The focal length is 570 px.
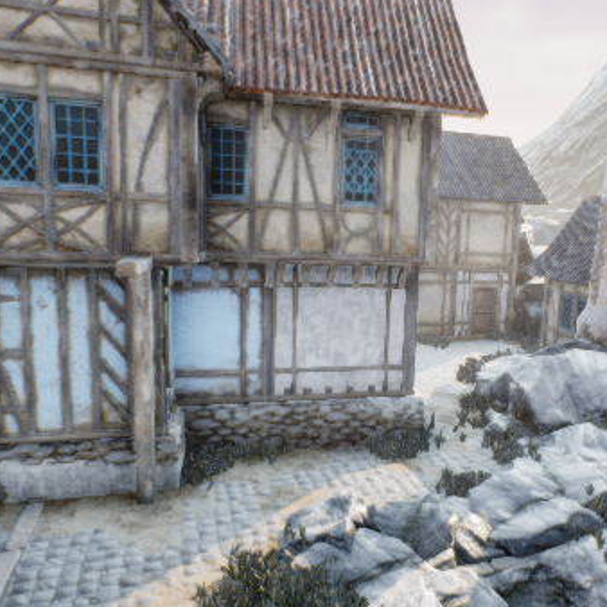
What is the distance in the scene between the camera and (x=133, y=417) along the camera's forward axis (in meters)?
10.4

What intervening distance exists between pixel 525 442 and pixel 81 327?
8922 millimetres

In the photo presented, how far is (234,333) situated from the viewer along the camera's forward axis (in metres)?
12.0

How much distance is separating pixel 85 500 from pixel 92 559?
6.27ft

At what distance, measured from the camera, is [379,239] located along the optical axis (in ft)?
37.4

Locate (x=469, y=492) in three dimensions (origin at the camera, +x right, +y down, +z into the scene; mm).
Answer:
(2917, 3298, 9630)

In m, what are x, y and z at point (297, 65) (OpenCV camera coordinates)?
(-0.04, -4.40, 10.85)

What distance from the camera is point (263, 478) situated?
36.0 ft

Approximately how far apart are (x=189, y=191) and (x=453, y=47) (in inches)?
255

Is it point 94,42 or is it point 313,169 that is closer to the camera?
point 94,42

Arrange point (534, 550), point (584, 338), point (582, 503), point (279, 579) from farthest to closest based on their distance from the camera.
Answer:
point (584, 338)
point (582, 503)
point (534, 550)
point (279, 579)

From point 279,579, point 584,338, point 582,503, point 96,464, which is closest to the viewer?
point 279,579

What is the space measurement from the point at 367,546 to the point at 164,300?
17.1 feet

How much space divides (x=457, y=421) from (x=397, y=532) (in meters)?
6.04

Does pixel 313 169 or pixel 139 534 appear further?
pixel 313 169

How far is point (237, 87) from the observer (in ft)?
33.7

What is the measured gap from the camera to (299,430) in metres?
12.2

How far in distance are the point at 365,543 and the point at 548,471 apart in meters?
4.50

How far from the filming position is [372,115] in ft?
36.3

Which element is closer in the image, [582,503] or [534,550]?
[534,550]

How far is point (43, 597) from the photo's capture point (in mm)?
7878

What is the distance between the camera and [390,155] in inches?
441

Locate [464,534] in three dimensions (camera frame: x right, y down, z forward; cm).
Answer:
(244, 348, 834)
